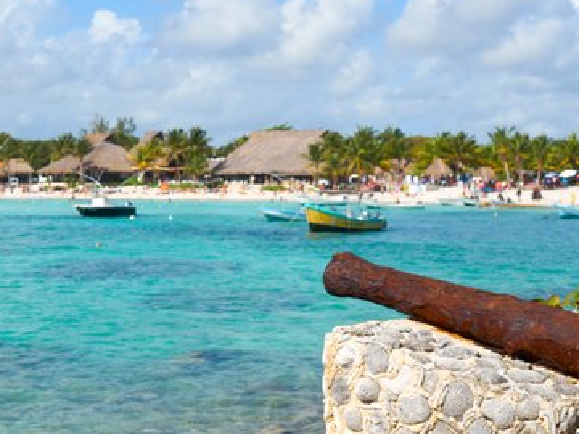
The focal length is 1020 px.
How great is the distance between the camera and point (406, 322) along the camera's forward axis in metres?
6.65

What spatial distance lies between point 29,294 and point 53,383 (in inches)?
651

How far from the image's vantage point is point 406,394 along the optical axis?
5.91 m

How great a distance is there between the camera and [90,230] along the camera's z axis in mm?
70336

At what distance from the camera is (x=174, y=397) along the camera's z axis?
56.6 ft

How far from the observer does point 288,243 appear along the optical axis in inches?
2410

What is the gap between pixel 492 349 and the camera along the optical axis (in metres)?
6.03

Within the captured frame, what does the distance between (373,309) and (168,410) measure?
1525 cm

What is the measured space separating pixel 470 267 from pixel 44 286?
21.2 metres

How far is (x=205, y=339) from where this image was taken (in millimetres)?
24312

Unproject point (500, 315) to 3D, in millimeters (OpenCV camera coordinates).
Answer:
(1167, 566, 5856)

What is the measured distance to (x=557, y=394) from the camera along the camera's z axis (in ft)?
18.0

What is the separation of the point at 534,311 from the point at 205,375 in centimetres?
1426

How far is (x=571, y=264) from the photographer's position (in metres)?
51.7

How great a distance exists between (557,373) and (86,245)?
53.8 metres

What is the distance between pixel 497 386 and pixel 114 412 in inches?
448

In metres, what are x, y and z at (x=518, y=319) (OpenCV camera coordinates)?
(1.24, 0.57, 5.76)

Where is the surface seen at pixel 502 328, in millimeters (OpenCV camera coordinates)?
(1173, 636, 5833)
